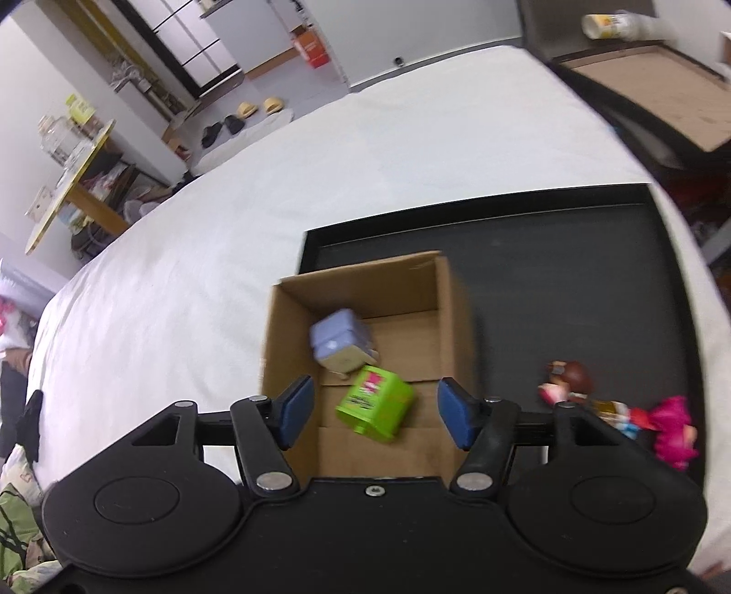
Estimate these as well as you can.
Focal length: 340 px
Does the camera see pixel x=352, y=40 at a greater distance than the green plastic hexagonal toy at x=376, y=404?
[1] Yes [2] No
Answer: [1]
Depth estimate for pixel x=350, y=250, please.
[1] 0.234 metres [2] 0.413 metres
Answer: [2]
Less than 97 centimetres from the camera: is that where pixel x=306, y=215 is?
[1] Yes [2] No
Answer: [1]
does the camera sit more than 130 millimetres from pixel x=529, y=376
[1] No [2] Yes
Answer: [2]
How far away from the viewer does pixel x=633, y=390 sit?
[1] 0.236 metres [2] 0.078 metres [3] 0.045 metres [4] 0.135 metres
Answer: [1]
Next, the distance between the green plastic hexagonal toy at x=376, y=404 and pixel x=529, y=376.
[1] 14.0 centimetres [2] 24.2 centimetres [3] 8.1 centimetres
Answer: [1]
